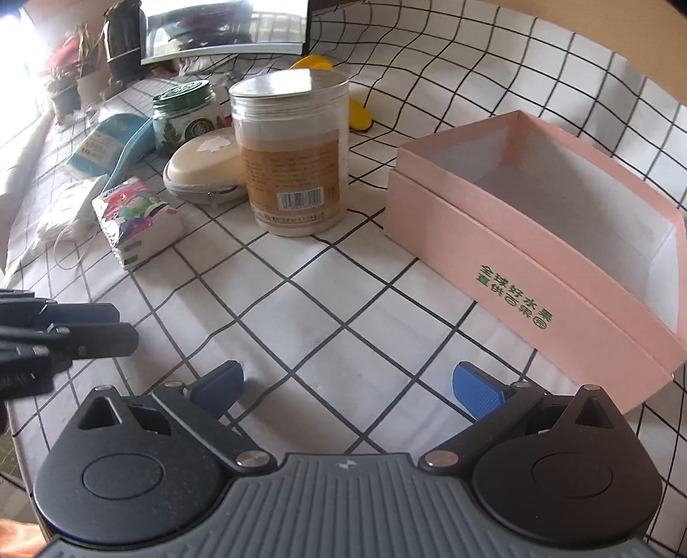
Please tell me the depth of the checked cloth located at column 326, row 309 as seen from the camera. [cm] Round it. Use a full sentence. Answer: Measured from the camera, the checked cloth located at column 326, row 309 is 19 centimeters away.
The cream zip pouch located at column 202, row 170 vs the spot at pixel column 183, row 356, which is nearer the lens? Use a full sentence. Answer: Of the cream zip pouch located at column 202, row 170 and the spot at pixel column 183, row 356, the shallower in depth is the spot at pixel column 183, row 356.
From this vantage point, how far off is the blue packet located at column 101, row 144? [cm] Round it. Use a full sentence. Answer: From where the picture was taken, the blue packet located at column 101, row 144 is about 27 centimeters away.
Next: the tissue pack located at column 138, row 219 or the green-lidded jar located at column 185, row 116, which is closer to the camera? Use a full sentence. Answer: In the comparison between the tissue pack located at column 138, row 219 and the green-lidded jar located at column 185, row 116, the closer to the camera is the tissue pack.
